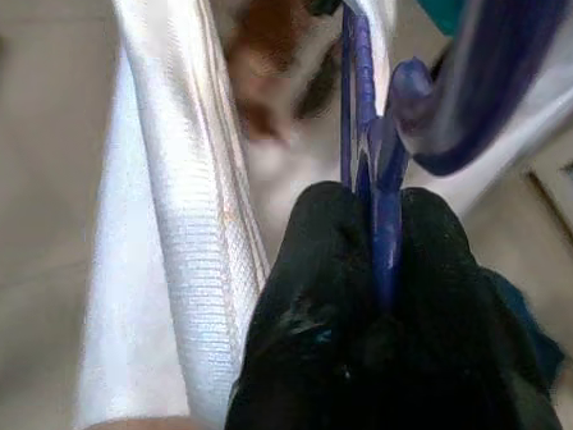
Q1. The spot at pixel (8, 123) from the spot at pixel (302, 223), distance in cm? Reply in plain English.
A1. Roughly 105.5 cm in a straight line.

Q2. Estimate the distance between the camera and the spot at pixel (13, 123). Answer in cm. Reply in plain English.
A2. Its depth is about 98.2 cm.

Q3. Find the distance between the spot at pixel (477, 101) and the camera. Answer in cm. Reply in plain English.
A3. 6.3 cm from the camera.

Q4. Ranking the spot at pixel (302, 223) and the spot at pixel (21, 294) by distance from the camera, which comes out farther? Reply in plain English.
A4. The spot at pixel (21, 294), it's more distant.

Q5. Compute the depth of the spot at pixel (525, 337) in camera coordinates. Answer in cm. Reply in plain English.
A5. Looks like 6.5 cm.

Q6. depth from camera for the spot at pixel (4, 170)
Answer in cm. Reply in plain English.
A6. The depth is 94.6 cm.

